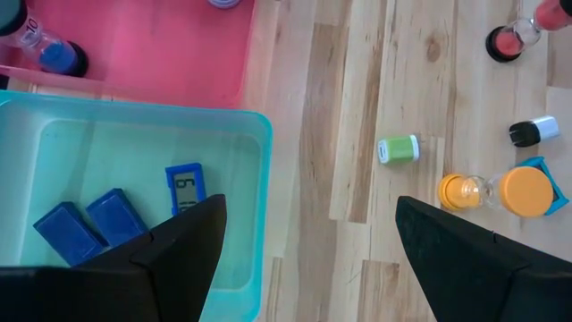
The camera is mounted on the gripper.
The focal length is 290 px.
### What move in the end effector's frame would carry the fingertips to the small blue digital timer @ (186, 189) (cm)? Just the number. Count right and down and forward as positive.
(-11.6, 7.2, 17.5)

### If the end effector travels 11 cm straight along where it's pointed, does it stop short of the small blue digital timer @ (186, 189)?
Yes

